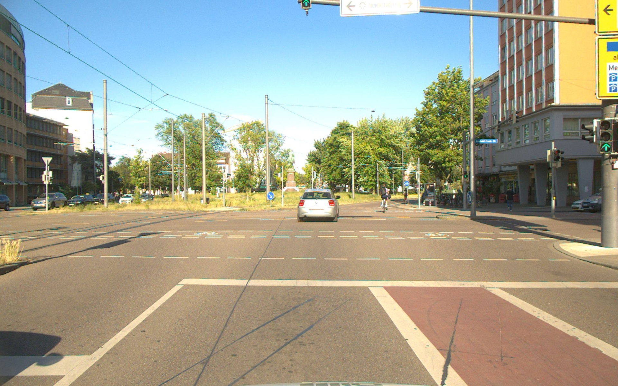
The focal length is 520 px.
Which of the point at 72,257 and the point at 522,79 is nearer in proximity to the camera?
the point at 72,257

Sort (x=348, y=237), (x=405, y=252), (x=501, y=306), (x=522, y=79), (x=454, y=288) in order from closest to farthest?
(x=501, y=306)
(x=454, y=288)
(x=405, y=252)
(x=348, y=237)
(x=522, y=79)

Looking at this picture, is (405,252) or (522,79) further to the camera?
(522,79)

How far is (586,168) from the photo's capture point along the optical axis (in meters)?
43.5

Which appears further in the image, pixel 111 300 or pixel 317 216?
pixel 317 216

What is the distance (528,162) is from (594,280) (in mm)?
48473

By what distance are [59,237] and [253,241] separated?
6.25 meters

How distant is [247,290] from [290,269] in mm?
2062

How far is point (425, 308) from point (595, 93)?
31.0 ft

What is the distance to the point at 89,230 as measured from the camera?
19269mm

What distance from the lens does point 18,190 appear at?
7705cm

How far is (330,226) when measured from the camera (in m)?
19.4

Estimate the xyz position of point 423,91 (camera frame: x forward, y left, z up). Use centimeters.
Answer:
(6684, -1411, 1209)

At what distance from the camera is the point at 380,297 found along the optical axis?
7369mm

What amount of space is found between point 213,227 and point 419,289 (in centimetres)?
1252

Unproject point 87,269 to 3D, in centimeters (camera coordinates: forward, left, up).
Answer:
(954, 416, -139)

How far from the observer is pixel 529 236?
641 inches

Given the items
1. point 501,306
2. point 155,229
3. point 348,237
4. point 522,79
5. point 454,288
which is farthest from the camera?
point 522,79

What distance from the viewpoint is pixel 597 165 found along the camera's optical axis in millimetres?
48764

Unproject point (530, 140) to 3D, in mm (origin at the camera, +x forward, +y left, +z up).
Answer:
(47820, -19918, 4381)

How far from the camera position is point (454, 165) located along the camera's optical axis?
215ft

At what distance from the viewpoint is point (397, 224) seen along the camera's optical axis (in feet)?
68.7

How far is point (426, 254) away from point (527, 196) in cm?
5770
